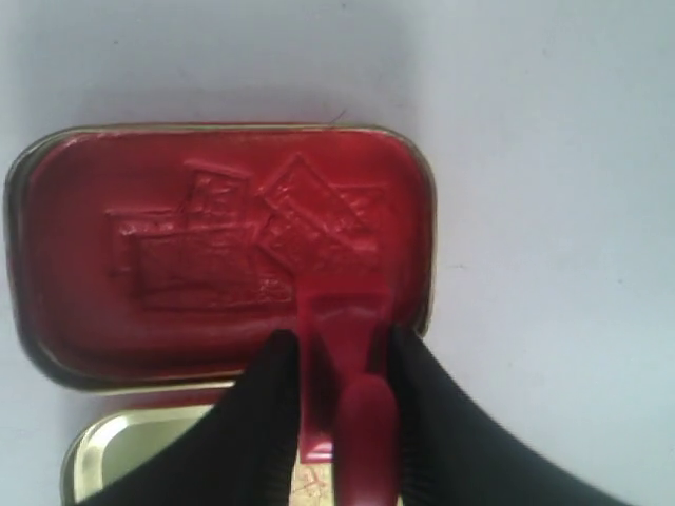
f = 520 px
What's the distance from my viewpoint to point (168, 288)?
18.1 cm.
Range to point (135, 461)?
20.0 cm.
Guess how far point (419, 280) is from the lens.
18.6 cm.
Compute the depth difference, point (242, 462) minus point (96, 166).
-10.5 cm.
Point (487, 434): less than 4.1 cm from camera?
No.
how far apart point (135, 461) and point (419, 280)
12.8 cm.
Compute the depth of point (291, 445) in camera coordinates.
10.5 cm.
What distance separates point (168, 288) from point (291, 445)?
9.4 cm.
